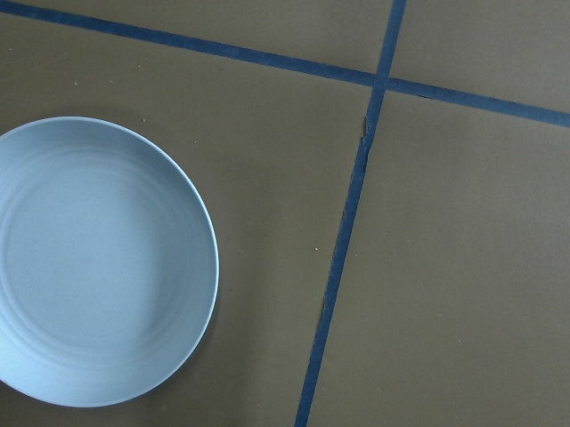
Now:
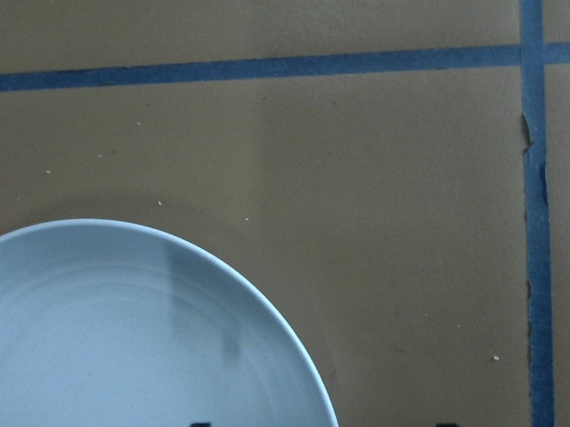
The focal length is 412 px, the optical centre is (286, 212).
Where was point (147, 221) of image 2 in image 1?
[134, 129]
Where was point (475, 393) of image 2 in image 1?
[301, 265]
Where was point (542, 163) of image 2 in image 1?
[369, 147]
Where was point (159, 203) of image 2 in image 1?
[144, 120]
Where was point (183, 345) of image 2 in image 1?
[143, 207]
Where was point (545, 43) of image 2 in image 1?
[389, 76]
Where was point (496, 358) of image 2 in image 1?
[316, 249]
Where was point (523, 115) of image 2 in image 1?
[365, 117]
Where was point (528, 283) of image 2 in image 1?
[344, 212]
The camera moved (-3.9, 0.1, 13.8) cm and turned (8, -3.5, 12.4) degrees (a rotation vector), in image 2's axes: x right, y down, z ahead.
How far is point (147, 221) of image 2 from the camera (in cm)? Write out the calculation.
Same point in image 1: (134, 129)
Lens distortion: small
Corrected for the turn = (134, 129) rotated by (-8, 3.5, -12.4) degrees = (156, 219)
Shift in x = 156 - 147 = 9 px, too small to triangulate
Estimated depth ≈ 20.8 cm
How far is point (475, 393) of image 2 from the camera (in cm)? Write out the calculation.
Same point in image 1: (301, 265)
Lens distortion: small
Corrected for the turn = (301, 265) rotated by (-8, 3.5, -12.4) degrees = (345, 317)
Shift in x = 345 - 475 = -130 px
Pixels from centre = 345 - 286 = 59 px
Depth = (focal length * move right - pixels from centre * move ahead) / shift = (412 * (-3.9) - 59 * 13.8) / (-130) = (-1606.8 - 814.2) / (-130) = -2421 / (-130) = 18.6 cm
